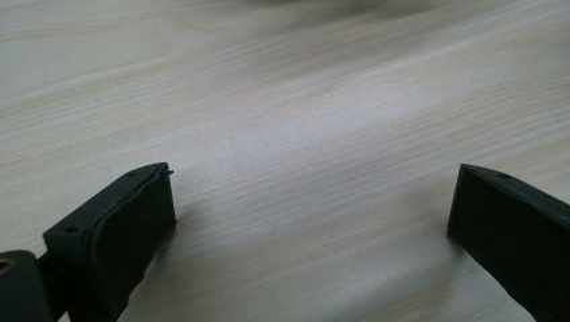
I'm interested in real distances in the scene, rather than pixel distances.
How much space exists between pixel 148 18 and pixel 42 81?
0.183 ft

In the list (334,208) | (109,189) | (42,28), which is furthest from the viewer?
(42,28)

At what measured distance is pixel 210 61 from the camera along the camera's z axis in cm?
13.1

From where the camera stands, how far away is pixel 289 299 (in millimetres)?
88

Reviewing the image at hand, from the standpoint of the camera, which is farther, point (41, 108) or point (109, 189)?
point (41, 108)

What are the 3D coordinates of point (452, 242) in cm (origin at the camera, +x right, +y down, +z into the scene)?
(5.5, 2.7, 9.5)

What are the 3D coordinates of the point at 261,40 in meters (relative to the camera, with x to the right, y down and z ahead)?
(-0.011, -0.057, 0.137)

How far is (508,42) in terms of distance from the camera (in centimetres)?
13.5

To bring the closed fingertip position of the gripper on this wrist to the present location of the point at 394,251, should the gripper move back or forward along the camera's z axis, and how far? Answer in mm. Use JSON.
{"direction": "back", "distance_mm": 20}

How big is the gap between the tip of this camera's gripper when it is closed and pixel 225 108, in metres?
0.04

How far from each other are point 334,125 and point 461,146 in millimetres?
49

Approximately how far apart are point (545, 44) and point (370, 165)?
10.8cm

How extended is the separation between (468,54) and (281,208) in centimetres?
11.2

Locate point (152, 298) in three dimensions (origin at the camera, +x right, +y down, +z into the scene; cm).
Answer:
(-4.0, 4.2, 8.8)

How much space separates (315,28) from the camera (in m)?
0.14

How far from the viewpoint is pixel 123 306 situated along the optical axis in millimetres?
65

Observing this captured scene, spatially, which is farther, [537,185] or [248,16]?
[248,16]

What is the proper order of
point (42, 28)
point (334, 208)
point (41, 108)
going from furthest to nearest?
point (42, 28), point (41, 108), point (334, 208)

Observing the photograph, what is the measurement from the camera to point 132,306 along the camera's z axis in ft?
0.29

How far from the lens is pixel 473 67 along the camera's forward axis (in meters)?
0.13

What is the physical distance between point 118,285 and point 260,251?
0.04m

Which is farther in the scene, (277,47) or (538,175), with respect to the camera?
(277,47)

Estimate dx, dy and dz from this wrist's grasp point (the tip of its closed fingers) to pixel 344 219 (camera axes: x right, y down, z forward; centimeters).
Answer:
(1.1, 1.2, -1.5)

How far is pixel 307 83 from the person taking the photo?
125mm

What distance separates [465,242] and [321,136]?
0.06 metres

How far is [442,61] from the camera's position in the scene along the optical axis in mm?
130

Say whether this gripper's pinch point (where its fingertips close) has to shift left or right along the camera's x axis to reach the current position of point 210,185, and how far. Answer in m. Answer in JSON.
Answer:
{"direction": "left", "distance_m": 0.036}
